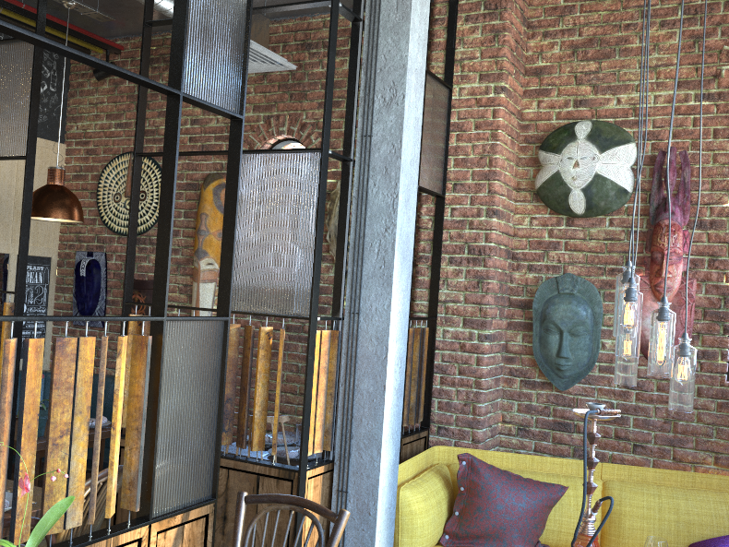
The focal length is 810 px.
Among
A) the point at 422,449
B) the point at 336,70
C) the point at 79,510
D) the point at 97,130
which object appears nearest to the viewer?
the point at 79,510

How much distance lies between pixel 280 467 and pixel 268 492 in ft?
0.39

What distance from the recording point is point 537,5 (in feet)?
15.3

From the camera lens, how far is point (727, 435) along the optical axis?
4.14 m

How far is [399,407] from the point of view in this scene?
3.43 meters

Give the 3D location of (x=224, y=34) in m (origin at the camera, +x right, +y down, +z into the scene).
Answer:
(-0.45, -0.76, 2.57)

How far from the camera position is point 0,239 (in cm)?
566

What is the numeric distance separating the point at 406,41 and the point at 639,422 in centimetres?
235

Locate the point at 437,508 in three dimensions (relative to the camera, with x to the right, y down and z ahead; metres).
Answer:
(0.34, 1.08, 3.76)

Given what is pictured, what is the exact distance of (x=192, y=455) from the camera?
253 cm

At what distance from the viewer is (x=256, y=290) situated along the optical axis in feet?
10.8

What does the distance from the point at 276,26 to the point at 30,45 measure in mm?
1893

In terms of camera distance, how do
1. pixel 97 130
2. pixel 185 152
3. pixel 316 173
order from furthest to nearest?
1. pixel 97 130
2. pixel 185 152
3. pixel 316 173

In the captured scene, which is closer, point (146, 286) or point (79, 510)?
point (79, 510)

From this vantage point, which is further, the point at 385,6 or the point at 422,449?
the point at 422,449

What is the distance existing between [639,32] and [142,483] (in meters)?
3.52

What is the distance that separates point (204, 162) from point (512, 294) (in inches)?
92.5

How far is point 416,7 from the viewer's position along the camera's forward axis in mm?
3373

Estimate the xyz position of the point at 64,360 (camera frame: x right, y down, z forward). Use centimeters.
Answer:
(-76, 22, 203)

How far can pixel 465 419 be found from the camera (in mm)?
4341

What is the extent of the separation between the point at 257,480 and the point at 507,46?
262 centimetres

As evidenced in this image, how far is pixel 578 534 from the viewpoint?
9.24 feet

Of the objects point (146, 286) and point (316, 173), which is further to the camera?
point (146, 286)
